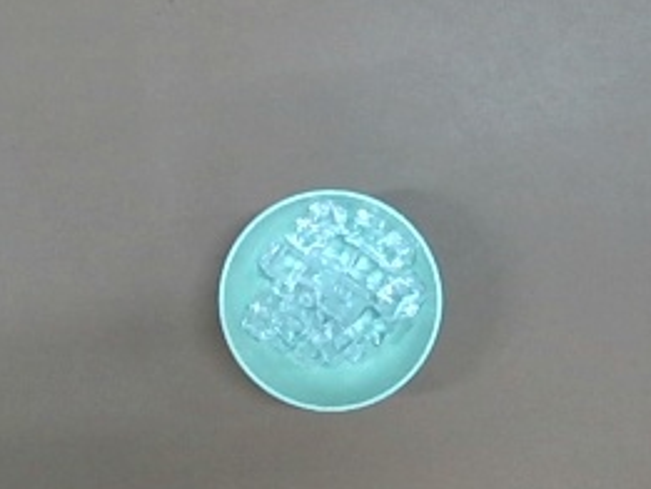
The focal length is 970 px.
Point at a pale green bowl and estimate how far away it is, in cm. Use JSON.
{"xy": [320, 390], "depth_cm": 59.9}
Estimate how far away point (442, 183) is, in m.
0.624
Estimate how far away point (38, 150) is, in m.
0.624
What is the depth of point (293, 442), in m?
0.640
